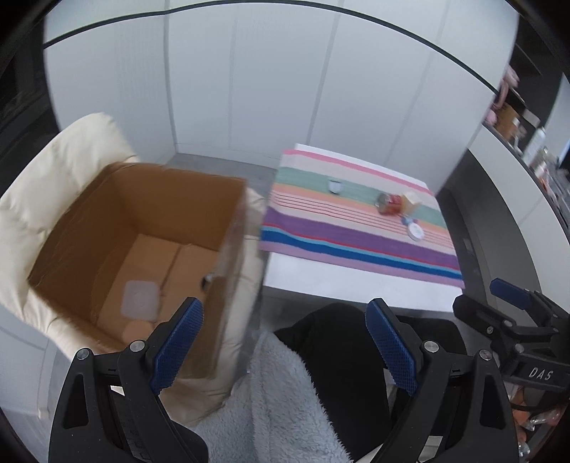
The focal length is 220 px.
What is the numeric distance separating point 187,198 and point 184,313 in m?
0.310

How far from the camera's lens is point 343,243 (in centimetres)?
49.1

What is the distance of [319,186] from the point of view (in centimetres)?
59.7

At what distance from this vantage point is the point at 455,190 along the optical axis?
157.9cm

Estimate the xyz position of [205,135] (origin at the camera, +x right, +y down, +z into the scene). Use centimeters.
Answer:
(-49.6, -67.1, 121.8)

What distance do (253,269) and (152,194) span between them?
268 mm

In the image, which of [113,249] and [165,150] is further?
[165,150]

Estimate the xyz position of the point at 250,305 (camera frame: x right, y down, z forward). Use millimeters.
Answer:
(-70, 137, 450)

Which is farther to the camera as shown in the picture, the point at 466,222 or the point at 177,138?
the point at 466,222

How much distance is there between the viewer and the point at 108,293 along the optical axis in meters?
0.363

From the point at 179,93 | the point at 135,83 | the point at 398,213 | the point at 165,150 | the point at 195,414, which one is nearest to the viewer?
the point at 195,414

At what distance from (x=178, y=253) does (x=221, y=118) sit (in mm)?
1001

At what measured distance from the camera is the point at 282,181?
588 mm

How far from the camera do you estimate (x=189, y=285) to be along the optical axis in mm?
415

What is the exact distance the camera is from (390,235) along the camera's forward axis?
530 millimetres

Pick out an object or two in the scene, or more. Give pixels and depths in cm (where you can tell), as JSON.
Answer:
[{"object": "cream armchair", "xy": [46, 171]}, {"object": "cardboard box", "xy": [149, 245], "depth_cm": 45.2}]

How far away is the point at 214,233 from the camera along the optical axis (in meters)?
0.420

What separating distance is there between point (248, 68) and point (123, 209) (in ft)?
3.074
